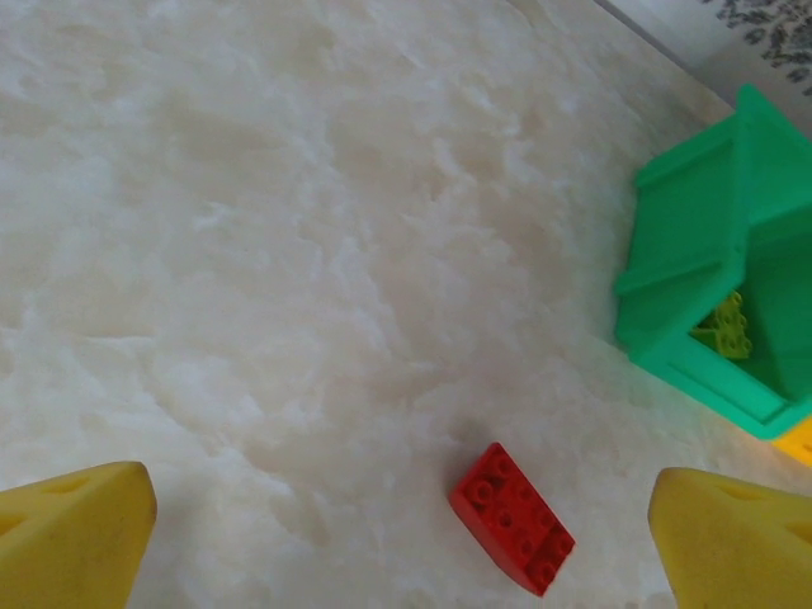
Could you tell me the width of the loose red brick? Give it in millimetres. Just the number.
34
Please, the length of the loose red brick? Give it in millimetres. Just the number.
62
